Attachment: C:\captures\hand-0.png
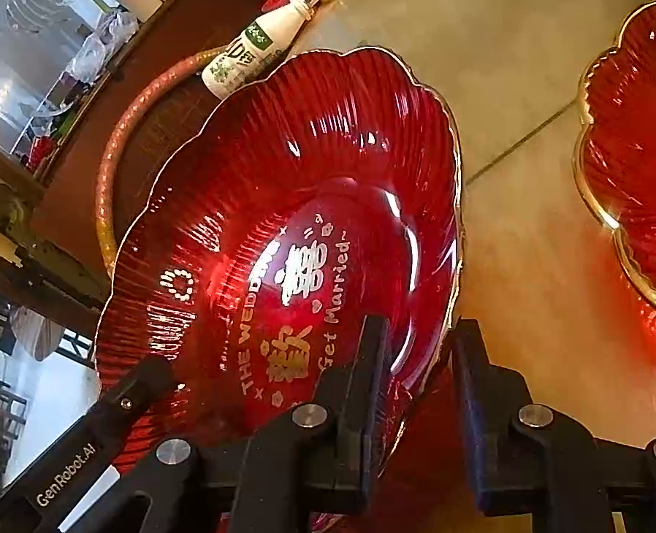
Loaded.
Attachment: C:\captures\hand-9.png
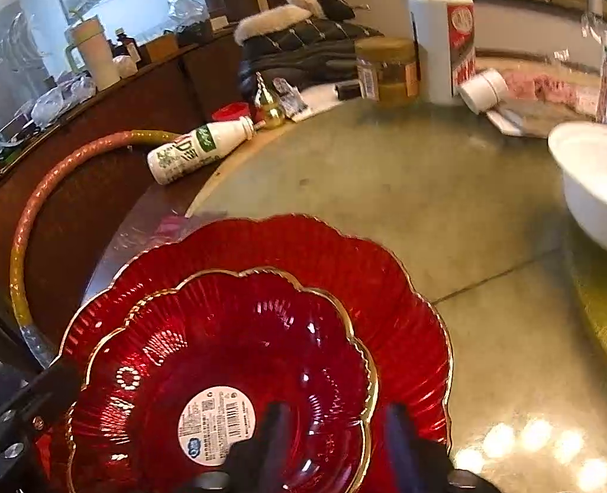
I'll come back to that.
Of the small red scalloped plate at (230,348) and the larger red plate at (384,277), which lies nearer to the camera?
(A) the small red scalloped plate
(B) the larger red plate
(B) the larger red plate
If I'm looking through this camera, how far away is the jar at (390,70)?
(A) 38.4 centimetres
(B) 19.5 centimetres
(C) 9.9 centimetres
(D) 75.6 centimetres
(A) 38.4 centimetres
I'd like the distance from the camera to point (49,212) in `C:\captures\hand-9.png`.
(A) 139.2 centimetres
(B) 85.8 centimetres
(B) 85.8 centimetres
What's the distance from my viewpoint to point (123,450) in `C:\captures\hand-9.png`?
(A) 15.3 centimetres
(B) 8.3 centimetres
(A) 15.3 centimetres
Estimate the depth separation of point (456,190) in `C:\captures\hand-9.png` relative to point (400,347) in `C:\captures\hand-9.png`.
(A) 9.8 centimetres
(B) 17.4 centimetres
(B) 17.4 centimetres
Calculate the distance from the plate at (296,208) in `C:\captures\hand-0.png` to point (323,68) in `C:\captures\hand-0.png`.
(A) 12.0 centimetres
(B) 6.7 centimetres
(B) 6.7 centimetres
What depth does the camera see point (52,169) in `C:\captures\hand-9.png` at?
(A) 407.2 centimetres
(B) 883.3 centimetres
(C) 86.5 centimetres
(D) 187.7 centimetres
(C) 86.5 centimetres
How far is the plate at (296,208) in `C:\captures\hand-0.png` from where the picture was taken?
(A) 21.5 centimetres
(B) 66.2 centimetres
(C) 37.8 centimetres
(A) 21.5 centimetres
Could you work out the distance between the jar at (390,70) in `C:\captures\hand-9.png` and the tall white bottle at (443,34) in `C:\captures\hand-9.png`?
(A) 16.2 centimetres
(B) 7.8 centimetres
(B) 7.8 centimetres
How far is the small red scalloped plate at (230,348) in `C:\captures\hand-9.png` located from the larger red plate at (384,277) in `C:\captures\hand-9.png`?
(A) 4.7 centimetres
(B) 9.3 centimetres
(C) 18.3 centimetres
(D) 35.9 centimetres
(B) 9.3 centimetres
